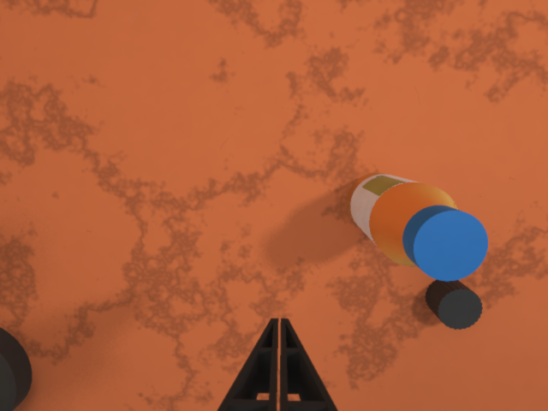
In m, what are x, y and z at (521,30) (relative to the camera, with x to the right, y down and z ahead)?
(0.167, -0.118, 0.224)

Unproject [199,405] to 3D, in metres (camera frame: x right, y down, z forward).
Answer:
(-0.064, 0.170, 0.282)

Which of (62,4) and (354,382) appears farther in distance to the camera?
(354,382)

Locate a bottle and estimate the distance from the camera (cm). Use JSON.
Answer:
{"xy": [418, 225], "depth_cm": 13.7}

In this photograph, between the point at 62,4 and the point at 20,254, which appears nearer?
the point at 62,4

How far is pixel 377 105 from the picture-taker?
235 millimetres

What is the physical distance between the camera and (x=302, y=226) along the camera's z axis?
252mm

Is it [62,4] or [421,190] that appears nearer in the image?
[421,190]

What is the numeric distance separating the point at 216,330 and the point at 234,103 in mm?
179

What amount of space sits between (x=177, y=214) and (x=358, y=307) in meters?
0.158

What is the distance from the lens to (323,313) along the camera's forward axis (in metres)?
0.264

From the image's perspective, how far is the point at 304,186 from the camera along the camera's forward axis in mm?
247

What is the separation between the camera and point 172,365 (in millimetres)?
276

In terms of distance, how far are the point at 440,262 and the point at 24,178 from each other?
0.286 m

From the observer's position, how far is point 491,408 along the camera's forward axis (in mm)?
274

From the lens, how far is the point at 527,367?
0.874 ft

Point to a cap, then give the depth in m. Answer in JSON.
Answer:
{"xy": [454, 303], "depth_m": 0.235}

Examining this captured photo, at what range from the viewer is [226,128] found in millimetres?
241

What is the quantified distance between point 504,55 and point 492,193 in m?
0.096
